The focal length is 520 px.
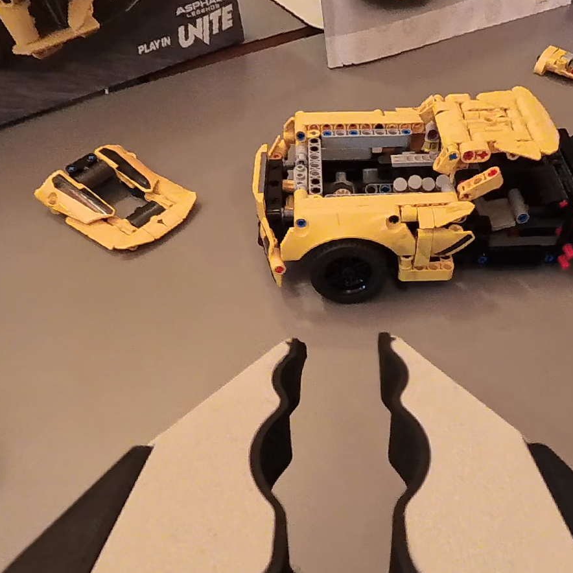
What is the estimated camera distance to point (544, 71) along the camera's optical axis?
0.473 metres

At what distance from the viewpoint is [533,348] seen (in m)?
0.269

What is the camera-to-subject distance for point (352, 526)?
21.2 centimetres

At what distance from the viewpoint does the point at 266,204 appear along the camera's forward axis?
318 mm

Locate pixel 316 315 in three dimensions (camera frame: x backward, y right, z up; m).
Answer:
(-0.304, 0.019, -0.019)

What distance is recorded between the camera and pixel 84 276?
347mm

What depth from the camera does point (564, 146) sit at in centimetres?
31.8

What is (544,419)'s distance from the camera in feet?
0.778

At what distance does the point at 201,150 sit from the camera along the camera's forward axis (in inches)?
17.15

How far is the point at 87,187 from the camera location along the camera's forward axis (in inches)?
15.23
